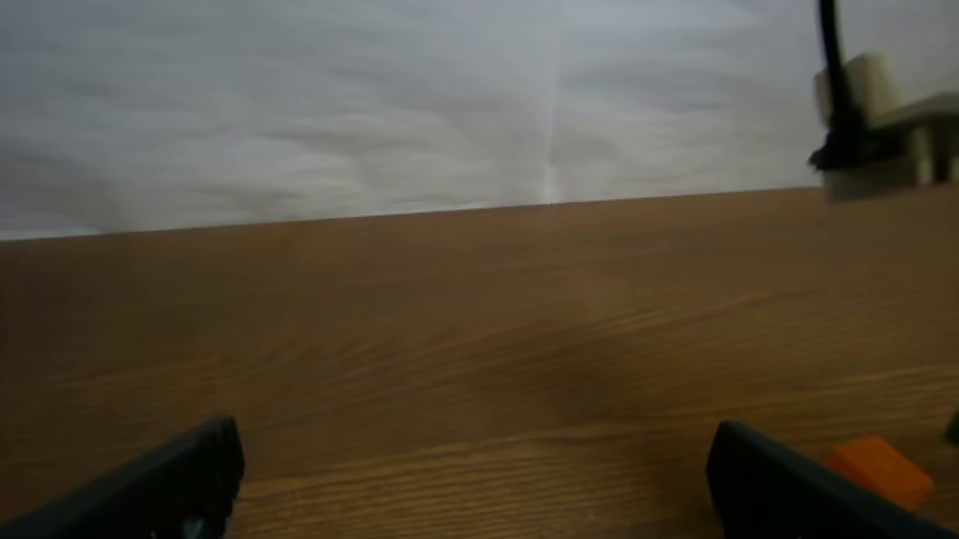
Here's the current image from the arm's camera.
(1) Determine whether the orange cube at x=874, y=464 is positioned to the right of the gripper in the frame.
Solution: Yes
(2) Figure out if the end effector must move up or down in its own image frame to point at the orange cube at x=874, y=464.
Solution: Down
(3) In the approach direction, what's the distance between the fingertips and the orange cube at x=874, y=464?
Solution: 0.093 m
